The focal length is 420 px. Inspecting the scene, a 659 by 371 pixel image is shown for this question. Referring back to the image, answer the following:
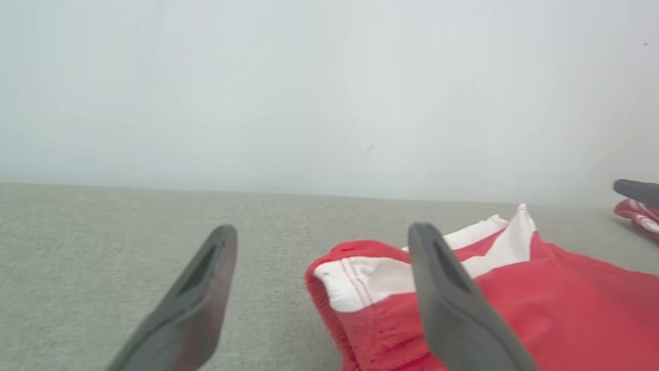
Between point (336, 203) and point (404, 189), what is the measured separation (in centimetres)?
24.7

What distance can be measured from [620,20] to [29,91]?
754mm

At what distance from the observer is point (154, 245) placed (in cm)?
28.9

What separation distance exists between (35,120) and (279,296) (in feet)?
1.24

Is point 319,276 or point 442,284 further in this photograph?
point 319,276

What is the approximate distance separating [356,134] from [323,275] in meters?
0.41

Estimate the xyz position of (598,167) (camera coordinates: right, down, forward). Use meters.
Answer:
(0.453, -0.030, 0.715)

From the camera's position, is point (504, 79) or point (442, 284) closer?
point (442, 284)

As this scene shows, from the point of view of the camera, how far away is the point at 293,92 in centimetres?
52.5

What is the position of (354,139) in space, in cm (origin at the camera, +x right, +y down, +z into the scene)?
(3.4, -6.1, 57.5)

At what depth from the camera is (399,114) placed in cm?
57.7

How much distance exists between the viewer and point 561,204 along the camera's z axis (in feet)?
2.40

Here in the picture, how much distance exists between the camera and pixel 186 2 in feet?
1.48

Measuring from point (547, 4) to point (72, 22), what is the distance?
1.845ft

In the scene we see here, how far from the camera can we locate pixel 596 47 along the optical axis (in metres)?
0.61

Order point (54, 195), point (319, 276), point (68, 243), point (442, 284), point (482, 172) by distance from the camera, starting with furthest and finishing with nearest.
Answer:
point (482, 172), point (54, 195), point (68, 243), point (319, 276), point (442, 284)

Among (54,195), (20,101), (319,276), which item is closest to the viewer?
(319,276)

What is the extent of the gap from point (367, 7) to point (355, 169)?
0.676ft

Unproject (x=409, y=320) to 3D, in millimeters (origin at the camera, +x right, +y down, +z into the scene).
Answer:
(34, 56, 171)

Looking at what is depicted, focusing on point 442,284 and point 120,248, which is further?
point 120,248

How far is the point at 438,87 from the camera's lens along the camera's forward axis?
0.57 meters

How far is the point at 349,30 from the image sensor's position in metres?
0.51

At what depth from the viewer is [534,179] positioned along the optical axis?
69.0 cm
